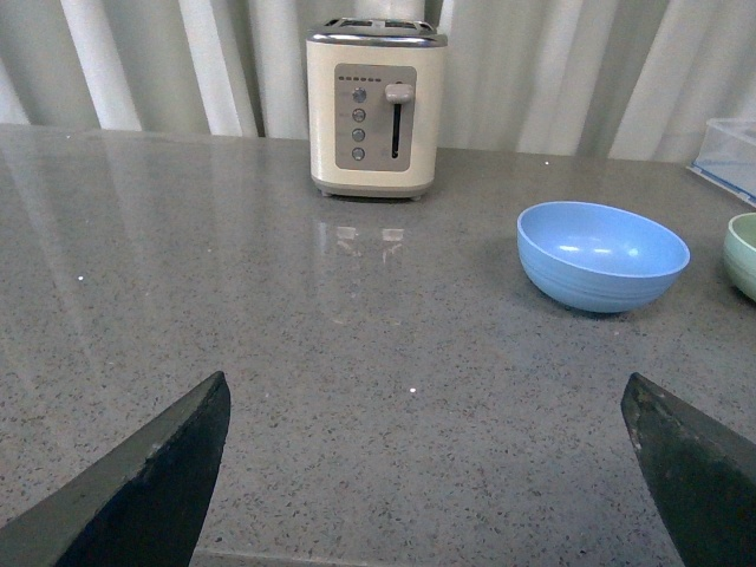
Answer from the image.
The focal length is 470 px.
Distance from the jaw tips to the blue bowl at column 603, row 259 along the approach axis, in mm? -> 324 mm more.
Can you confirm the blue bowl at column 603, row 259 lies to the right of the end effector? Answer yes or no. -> yes
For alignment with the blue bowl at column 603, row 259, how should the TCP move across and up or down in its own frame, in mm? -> It's 206 mm right and 128 mm down in the gripper's frame.
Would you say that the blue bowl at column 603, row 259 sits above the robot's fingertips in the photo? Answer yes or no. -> Yes.
